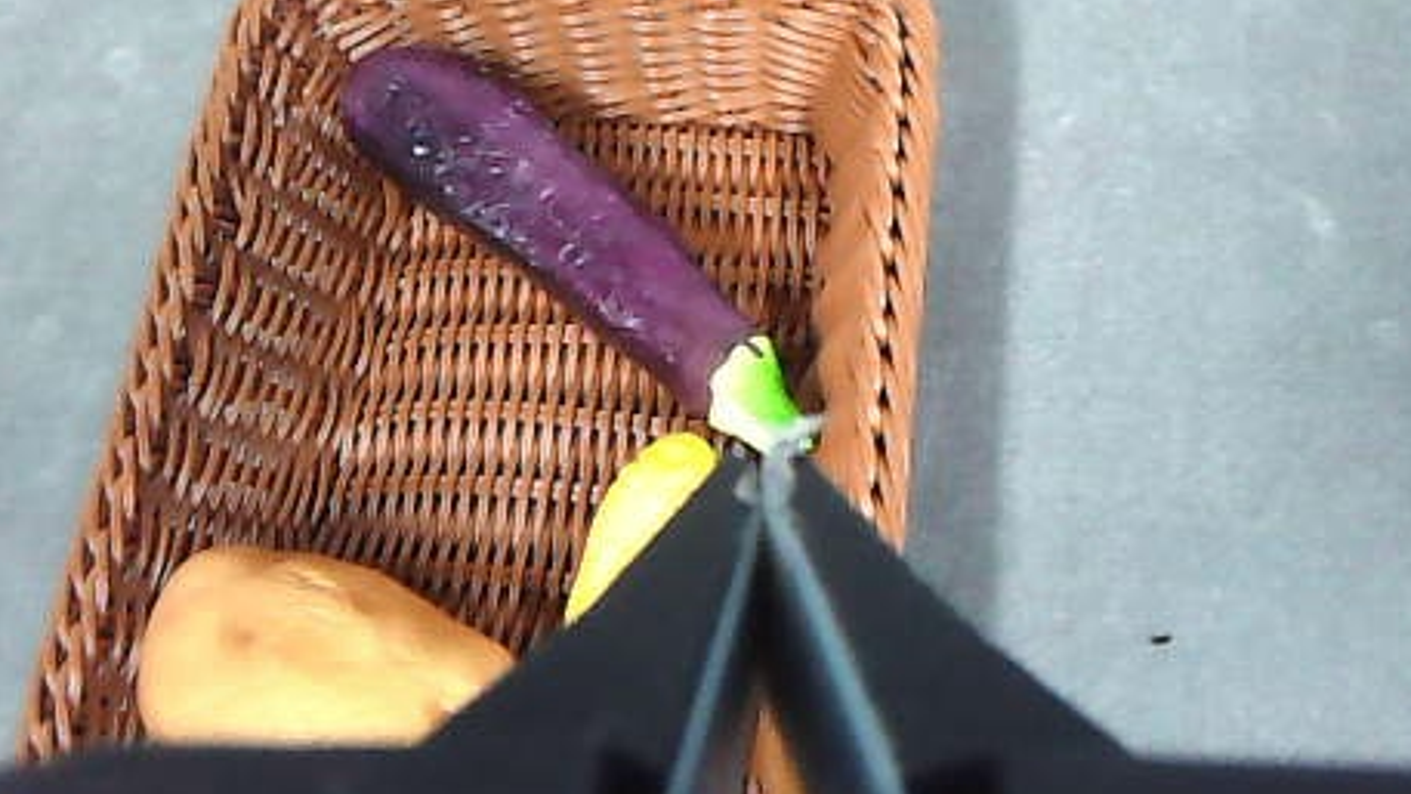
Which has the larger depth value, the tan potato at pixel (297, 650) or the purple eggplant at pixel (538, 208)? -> That's the purple eggplant.
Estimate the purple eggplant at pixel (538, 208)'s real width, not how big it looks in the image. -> I'd put it at 3.1 centimeters.
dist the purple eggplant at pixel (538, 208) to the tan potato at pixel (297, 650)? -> 12.1 centimeters
